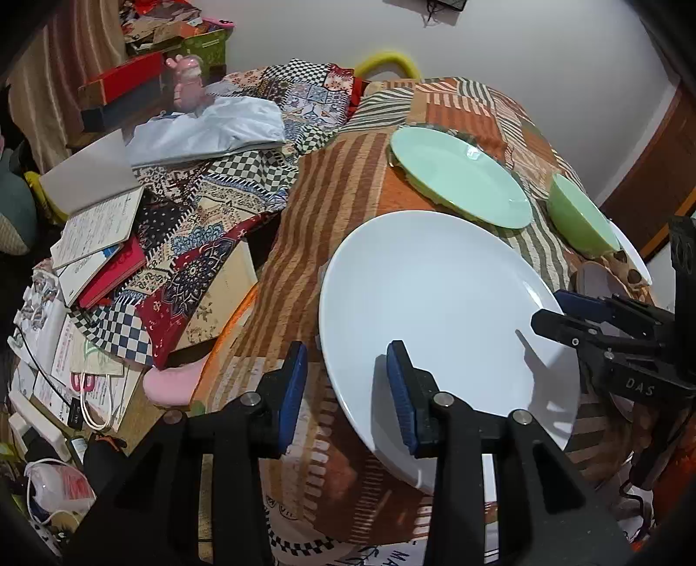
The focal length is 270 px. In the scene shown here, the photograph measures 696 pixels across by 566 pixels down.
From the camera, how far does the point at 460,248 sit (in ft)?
0.602

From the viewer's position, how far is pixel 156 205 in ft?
1.308

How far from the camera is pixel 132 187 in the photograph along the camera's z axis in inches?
13.67

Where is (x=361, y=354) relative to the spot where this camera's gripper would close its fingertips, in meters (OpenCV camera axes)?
(0.006, -0.002, -0.013)

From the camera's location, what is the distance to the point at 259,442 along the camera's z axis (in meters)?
0.062

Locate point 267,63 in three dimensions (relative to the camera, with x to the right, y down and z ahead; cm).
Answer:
(-48.7, -130.7, 115.5)

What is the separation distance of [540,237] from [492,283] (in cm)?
13.7

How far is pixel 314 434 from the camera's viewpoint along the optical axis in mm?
118

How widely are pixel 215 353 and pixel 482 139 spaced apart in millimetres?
498

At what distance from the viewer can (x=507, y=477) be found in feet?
0.157

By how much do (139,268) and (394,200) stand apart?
40.1 cm

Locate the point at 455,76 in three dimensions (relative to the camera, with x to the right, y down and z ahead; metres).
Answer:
(0.629, -1.210, 1.140)

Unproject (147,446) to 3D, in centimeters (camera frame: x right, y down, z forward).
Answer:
(-5.6, 4.6, 4.7)

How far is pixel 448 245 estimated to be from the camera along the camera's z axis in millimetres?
181

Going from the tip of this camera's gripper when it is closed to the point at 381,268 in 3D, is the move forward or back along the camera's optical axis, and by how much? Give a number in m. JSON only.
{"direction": "forward", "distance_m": 0.023}

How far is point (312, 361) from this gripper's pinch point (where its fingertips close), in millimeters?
24

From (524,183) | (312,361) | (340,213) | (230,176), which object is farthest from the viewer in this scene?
(230,176)

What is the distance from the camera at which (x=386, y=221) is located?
0.167 metres

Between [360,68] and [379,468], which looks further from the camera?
[360,68]

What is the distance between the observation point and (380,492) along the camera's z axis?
0.310 feet

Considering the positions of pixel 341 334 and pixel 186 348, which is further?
pixel 186 348

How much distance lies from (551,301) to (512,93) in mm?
1760

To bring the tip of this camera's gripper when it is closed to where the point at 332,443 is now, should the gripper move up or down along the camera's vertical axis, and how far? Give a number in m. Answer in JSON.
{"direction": "down", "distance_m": 0.044}

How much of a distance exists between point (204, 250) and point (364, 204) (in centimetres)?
20.2

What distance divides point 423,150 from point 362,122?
0.230 metres

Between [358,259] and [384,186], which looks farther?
[384,186]

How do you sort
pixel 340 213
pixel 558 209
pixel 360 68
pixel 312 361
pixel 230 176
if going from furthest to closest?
1. pixel 360 68
2. pixel 230 176
3. pixel 558 209
4. pixel 340 213
5. pixel 312 361
